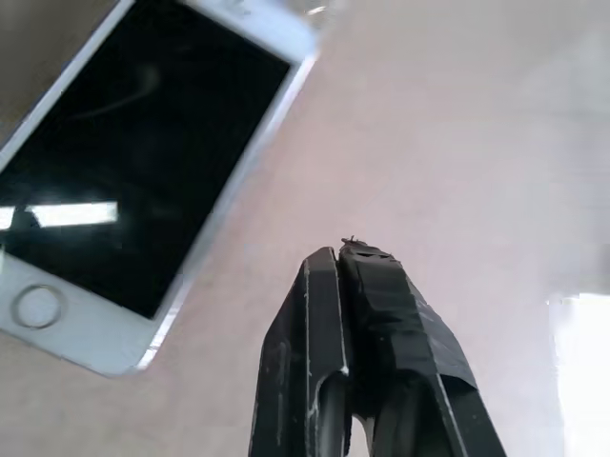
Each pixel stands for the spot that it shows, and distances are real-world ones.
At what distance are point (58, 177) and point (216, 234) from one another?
0.140 feet

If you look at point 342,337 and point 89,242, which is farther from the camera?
point 89,242

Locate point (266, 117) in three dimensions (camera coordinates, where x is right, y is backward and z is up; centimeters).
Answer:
(-1.0, -11.5, 3.4)

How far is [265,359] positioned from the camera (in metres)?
0.063

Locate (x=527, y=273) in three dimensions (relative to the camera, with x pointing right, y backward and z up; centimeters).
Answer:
(9.4, -15.5, -1.9)

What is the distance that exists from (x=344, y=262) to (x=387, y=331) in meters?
0.022

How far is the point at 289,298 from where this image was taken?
0.242 ft

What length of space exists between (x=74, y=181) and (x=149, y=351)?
4.8 cm

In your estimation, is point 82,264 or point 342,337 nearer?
point 342,337

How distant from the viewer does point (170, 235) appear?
100 millimetres

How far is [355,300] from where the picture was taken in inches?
2.71

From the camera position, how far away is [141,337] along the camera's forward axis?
0.093 metres

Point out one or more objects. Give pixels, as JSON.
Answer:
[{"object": "phone", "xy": [144, 171]}]

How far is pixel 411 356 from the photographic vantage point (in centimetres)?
5.8

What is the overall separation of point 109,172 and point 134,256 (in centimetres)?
2.4

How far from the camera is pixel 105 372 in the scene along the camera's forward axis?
0.292 ft

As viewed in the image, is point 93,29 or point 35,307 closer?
point 35,307

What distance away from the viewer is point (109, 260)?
0.095m
